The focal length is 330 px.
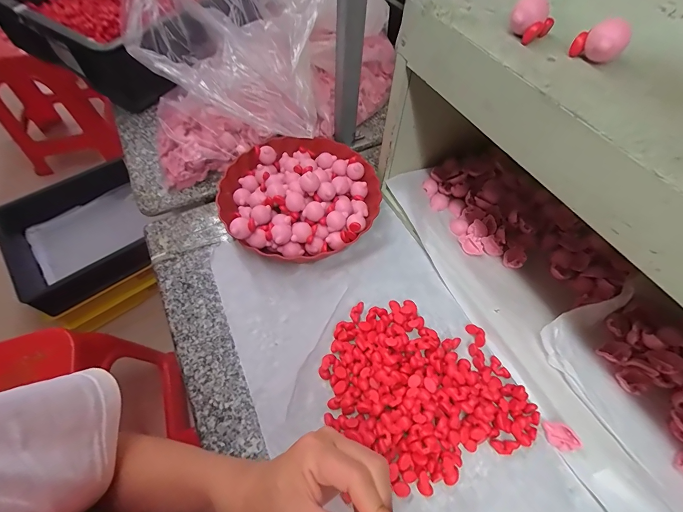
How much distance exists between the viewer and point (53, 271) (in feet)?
4.019

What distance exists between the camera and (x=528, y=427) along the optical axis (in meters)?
0.386

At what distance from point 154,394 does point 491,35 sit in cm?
123.0

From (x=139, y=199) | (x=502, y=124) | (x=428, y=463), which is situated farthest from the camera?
(x=139, y=199)

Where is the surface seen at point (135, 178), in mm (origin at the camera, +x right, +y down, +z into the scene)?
(-366, -137, 584)

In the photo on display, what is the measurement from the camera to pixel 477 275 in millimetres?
480

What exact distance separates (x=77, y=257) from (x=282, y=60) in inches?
49.11

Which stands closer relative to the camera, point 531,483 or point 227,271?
point 531,483

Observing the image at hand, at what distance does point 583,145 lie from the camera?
24.5cm

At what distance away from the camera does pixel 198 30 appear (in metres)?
0.584

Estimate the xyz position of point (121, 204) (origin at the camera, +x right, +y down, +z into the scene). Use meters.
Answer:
(-0.897, -0.210, 1.341)

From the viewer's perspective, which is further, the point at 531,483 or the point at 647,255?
the point at 531,483

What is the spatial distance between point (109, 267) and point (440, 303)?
1.043 metres

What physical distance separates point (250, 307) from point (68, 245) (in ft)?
4.036

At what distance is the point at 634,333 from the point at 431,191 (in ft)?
1.082

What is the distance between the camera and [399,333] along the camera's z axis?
0.421m

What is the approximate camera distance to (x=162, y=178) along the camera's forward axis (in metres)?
0.566

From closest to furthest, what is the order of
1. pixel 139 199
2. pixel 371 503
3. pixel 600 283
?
1. pixel 371 503
2. pixel 600 283
3. pixel 139 199

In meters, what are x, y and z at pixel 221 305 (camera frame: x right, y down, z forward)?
(-0.168, 0.069, 0.459)

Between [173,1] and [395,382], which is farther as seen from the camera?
[173,1]

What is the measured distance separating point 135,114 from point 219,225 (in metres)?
0.330

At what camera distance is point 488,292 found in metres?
0.465

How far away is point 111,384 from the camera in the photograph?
29.5cm
